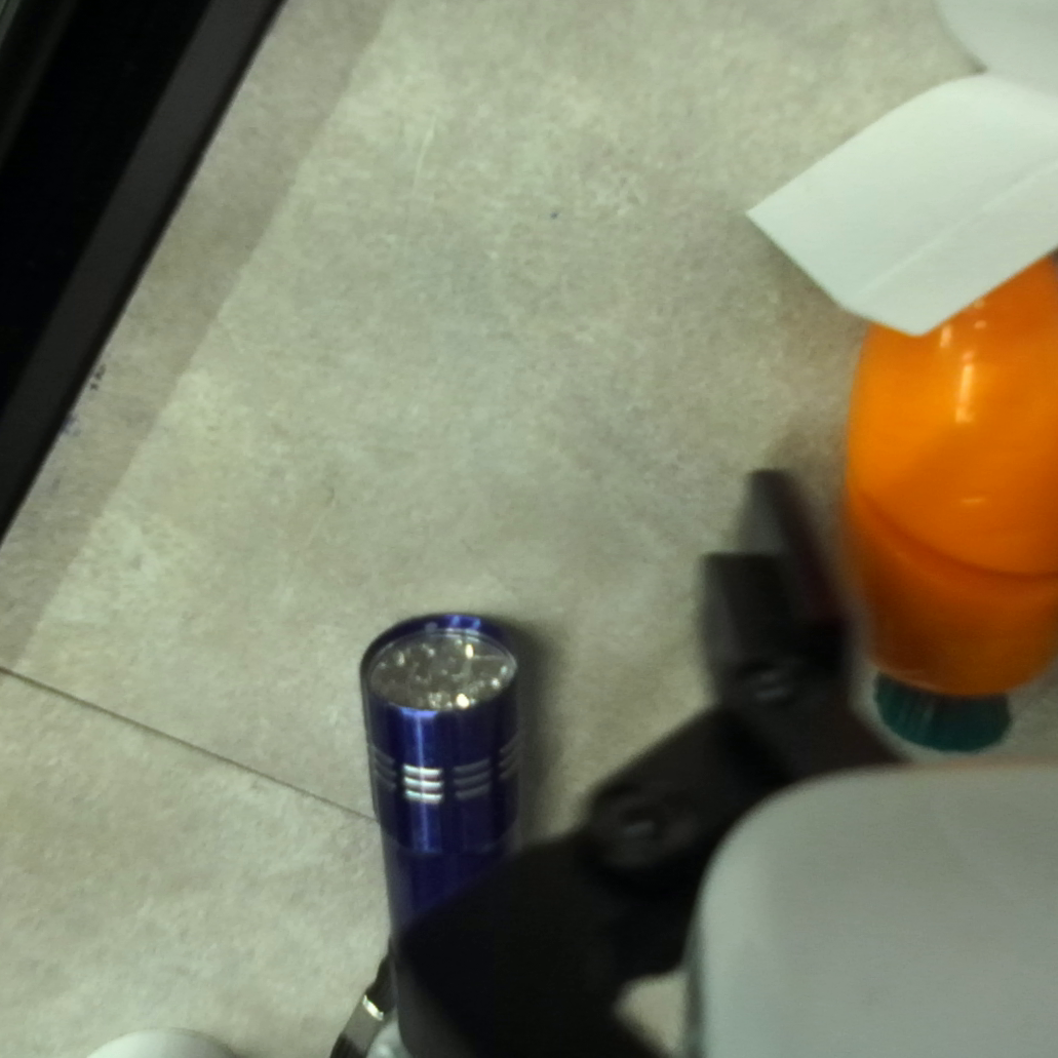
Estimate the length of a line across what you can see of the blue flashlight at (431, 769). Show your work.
Physical size ≈ 2.4 cm
Edge pixels: (371, 776), (525, 760)
Size in pixels = sqrt((525 - 371)^2 + (776 - 760)^2) = 155 px
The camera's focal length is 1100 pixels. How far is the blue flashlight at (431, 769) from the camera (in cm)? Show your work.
Distance = focal length * physical size / size in pixels = 1100 * 2.4 / 155 = 17.0 cm
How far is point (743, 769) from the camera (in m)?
0.107
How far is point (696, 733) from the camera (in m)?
0.115
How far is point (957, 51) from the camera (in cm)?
14.6
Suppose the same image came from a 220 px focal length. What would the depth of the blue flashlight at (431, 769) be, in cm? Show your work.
Distance = focal length * physical size / size in pixels = 220 * 2.4 / 155 = 3.4 cm
